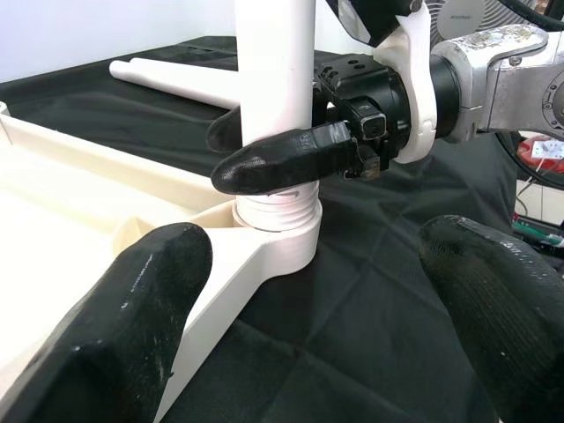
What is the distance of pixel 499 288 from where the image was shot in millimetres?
69

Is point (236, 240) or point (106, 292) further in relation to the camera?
point (236, 240)

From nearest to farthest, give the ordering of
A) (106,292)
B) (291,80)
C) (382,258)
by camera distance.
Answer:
(106,292) → (291,80) → (382,258)

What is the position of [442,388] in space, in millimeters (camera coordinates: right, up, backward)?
(72, -82, -163)

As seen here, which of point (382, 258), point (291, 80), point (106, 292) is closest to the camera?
point (106, 292)

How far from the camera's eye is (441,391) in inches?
6.37

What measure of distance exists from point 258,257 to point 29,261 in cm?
14.5

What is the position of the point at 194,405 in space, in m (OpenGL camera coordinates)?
(-0.040, -0.086, -0.157)

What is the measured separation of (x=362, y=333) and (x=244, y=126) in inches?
4.90

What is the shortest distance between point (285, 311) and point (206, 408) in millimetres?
63

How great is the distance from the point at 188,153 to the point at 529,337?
317 mm

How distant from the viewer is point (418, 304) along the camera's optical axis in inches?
7.92

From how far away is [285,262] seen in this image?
0.210 meters

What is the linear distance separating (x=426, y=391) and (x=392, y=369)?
1.7 cm

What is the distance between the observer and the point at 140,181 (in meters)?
0.258

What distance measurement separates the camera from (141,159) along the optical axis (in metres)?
0.257

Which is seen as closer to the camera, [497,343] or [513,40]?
[497,343]

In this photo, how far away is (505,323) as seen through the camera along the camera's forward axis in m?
0.066

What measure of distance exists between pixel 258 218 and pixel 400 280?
9.3 cm

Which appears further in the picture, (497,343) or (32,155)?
(32,155)

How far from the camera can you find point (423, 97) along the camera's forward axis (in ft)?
0.580

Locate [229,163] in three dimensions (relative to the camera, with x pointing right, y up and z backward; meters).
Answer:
(-0.026, 0.022, -0.170)

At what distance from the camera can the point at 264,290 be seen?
0.210m
